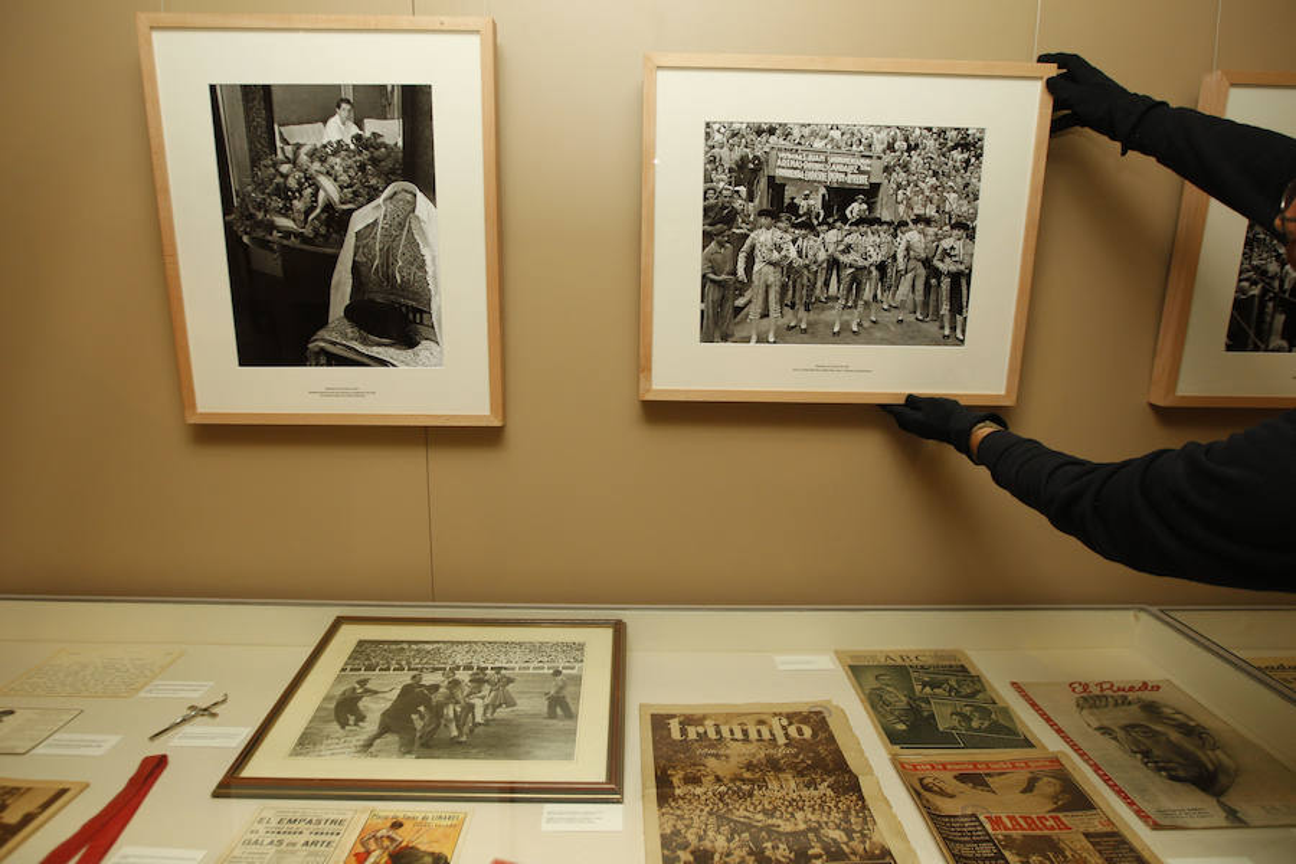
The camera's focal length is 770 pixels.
Prompt: In this picture, how far from the camera is the white photo mat at (863, 108) in centimeters? Use a full sentence.
Response: The white photo mat at (863, 108) appears at a camera distance of 111.5 centimetres.

Prompt: Would you say the black glove at (939, 419) lies more than 60 centimetres from where the camera is?
Response: yes

Prompt: If you stretched a string from the white photo mat at (863, 108) straight to the spot at pixel (416, 282), how long would it be in centimeters? Use a full sentence.
Response: The direct distance between the white photo mat at (863, 108) and the spot at pixel (416, 282) works out to 70.8 centimetres.

Prompt: Using depth, how far is the black glove at (939, 419) from the small white placard at (77, 745) in centimeters? Use a full sentence.
Response: The straight-line distance between the black glove at (939, 419) and the small white placard at (77, 745) is 128.2 centimetres.

Prompt: Work out how far the framed bullring photograph at (838, 228) is from the magazine cover at (932, 702). (Unit: centimeters) Use a full sentence.
Response: The Euclidean distance from the framed bullring photograph at (838, 228) to the magazine cover at (932, 702) measures 72.0 centimetres.

Prompt: Could you estimate how far the framed bullring photograph at (838, 228) is from the camera in centimeters? Use a full sentence.
Response: The range from the camera to the framed bullring photograph at (838, 228) is 114.4 centimetres.

Prompt: The magazine cover at (932, 702) is less than 200 centimetres from camera, true?
Response: yes

Prompt: What depth does the camera see the small white placard at (77, 745) at in centimeters? Use a full sentence.
Response: From the viewpoint of this photo, the small white placard at (77, 745) is 103.3 centimetres away.

